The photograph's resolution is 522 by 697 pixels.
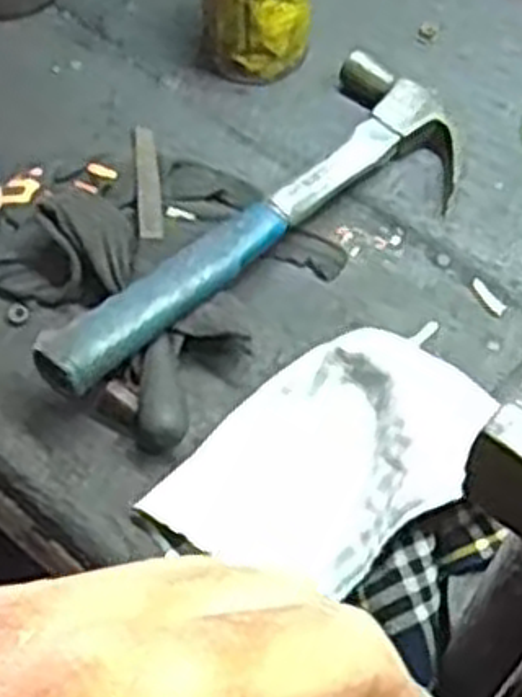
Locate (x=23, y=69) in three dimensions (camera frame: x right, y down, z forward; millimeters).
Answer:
(-176, -206, 805)

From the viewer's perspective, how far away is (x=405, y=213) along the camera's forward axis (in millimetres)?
734

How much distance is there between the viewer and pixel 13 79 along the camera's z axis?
2.636 feet

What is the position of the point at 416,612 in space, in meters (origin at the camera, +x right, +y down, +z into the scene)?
(0.076, 0.129, 0.549)

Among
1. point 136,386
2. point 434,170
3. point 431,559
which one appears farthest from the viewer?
point 434,170

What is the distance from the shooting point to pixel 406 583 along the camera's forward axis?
0.549 m

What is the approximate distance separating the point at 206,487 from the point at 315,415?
0.239 feet

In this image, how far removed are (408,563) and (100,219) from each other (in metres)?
0.297

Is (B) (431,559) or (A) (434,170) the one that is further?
(A) (434,170)

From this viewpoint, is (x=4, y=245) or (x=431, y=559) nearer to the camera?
(x=431, y=559)

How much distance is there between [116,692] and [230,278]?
1.706 feet

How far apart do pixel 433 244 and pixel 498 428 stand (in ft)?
1.286

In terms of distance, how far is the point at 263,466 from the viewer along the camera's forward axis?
61.6 centimetres

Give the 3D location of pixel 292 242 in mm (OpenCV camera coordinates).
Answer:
(20, -69, 720)

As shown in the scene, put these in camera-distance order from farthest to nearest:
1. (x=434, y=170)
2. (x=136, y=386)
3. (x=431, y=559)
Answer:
1. (x=434, y=170)
2. (x=136, y=386)
3. (x=431, y=559)

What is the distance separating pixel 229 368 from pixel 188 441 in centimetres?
5.8

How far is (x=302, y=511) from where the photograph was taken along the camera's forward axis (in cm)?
59.9

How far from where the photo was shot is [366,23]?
82.0 cm

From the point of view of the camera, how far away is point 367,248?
28.43 inches

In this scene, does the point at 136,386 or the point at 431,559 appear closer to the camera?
the point at 431,559

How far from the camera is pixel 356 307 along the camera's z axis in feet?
2.282

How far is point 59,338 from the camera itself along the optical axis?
61.8 cm

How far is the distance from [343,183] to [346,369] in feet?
0.511
